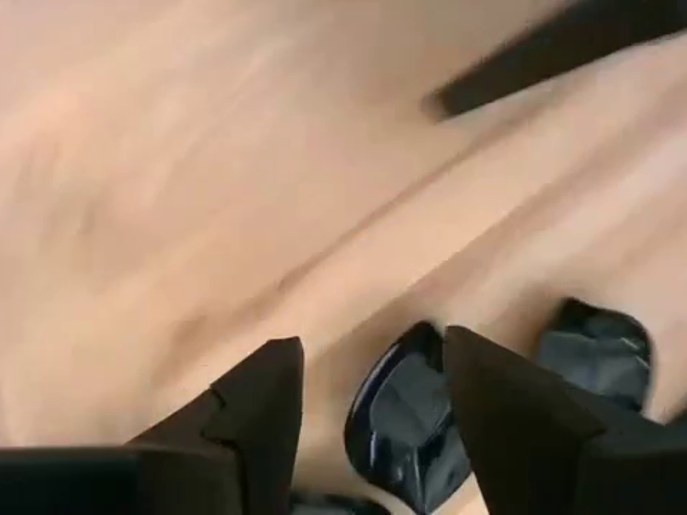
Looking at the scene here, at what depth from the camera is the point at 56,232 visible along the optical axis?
0.731 ft

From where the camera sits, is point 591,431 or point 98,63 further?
point 98,63

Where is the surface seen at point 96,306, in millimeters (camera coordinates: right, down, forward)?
(-127, 25, 232)

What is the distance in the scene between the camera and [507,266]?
0.274 m

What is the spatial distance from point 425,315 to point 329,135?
114 millimetres

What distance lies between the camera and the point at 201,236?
237 millimetres

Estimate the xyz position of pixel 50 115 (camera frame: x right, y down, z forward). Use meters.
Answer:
(-0.140, -0.068, 0.215)

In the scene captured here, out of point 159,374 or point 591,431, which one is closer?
point 591,431

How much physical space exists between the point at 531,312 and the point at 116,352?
0.776 ft

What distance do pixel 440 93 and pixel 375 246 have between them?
0.089 metres

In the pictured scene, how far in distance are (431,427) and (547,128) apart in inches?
7.13

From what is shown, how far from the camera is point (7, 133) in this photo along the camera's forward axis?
8.36 inches

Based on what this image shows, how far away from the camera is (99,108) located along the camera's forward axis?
21.9cm

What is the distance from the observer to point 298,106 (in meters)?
0.238

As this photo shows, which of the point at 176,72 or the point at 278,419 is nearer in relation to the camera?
the point at 278,419

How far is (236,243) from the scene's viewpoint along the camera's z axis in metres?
0.241

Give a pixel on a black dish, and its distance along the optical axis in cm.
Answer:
(401, 415), 25.1 cm

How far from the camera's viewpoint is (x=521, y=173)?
268 mm
